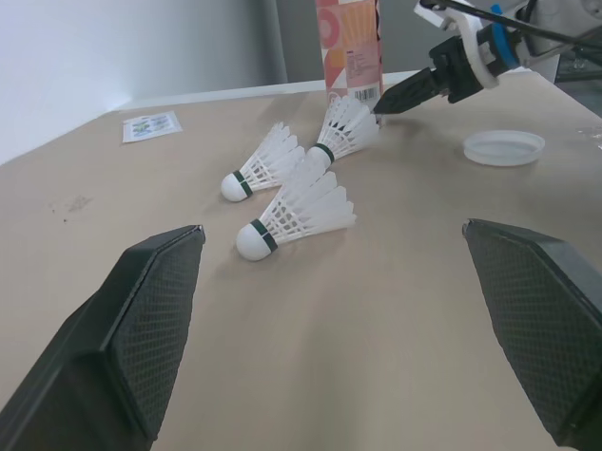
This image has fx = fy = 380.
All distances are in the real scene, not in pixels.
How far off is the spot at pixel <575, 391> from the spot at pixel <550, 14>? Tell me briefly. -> 14.2 in or so.
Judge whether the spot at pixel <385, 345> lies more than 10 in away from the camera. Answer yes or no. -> no
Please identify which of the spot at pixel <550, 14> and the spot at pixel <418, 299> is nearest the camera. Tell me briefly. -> Going with the spot at pixel <418, 299>.
